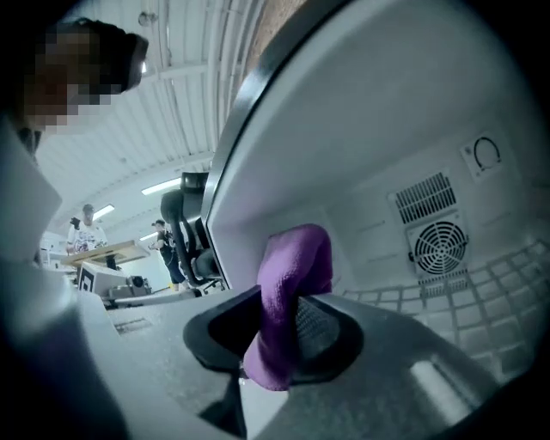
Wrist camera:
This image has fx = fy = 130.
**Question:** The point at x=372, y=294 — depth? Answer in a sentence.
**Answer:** From the lens, the point at x=372, y=294 is about 0.193 metres away.

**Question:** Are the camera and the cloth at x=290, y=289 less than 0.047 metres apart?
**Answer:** no

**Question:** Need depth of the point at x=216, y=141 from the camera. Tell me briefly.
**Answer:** The point at x=216, y=141 is at a depth of 2.442 metres.

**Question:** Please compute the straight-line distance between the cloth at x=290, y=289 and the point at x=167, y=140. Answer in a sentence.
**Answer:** The distance from the cloth at x=290, y=289 to the point at x=167, y=140 is 3.141 metres.

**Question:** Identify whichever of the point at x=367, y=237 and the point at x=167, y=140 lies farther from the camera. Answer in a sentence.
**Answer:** Of the point at x=367, y=237 and the point at x=167, y=140, the one farther from the camera is the point at x=167, y=140.

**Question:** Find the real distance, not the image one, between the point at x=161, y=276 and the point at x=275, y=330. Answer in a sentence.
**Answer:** The estimated distance from the point at x=275, y=330 to the point at x=161, y=276 is 4.033 metres.

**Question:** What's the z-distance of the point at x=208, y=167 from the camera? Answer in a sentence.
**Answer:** The estimated depth of the point at x=208, y=167 from the camera is 3.091 metres.

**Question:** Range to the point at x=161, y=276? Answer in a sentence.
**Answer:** The point at x=161, y=276 has a depth from the camera of 2.517 metres.

